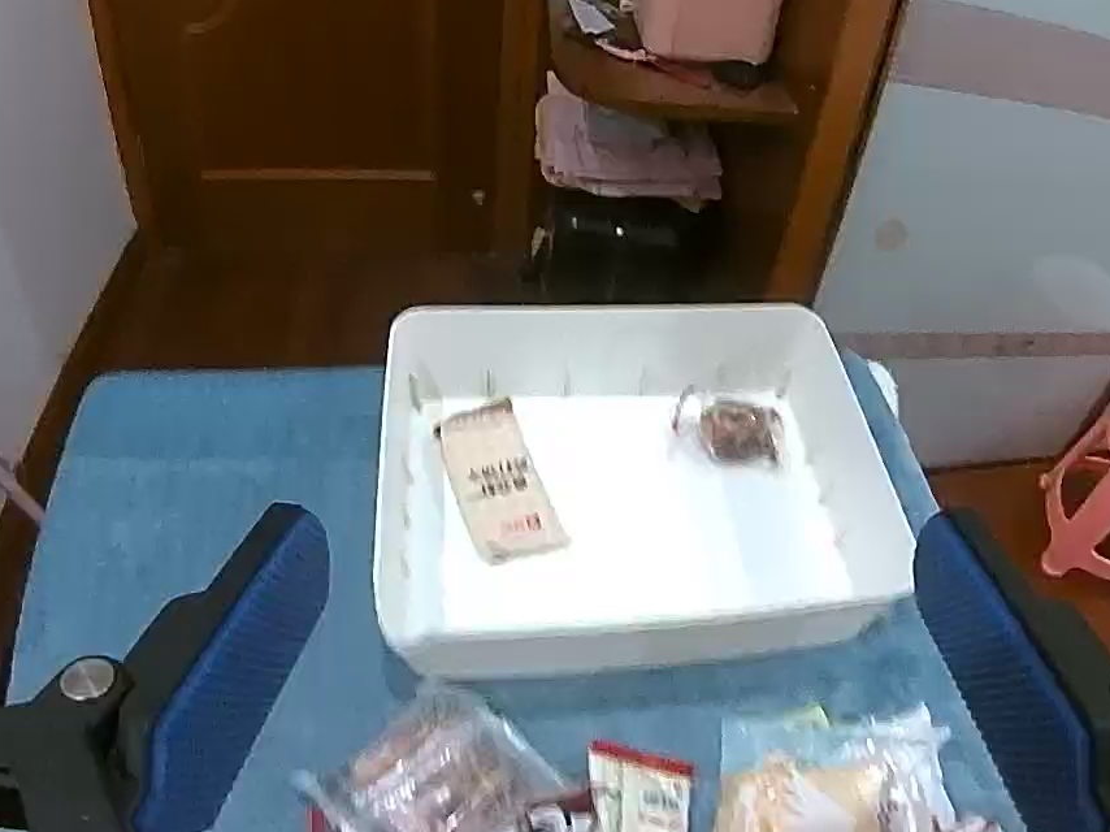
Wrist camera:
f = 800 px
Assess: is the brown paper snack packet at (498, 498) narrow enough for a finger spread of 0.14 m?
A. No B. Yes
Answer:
B
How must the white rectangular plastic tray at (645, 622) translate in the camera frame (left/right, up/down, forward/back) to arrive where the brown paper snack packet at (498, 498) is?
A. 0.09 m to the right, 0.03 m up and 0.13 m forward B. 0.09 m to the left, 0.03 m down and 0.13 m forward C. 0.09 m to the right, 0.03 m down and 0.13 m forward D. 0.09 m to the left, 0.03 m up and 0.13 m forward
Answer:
D
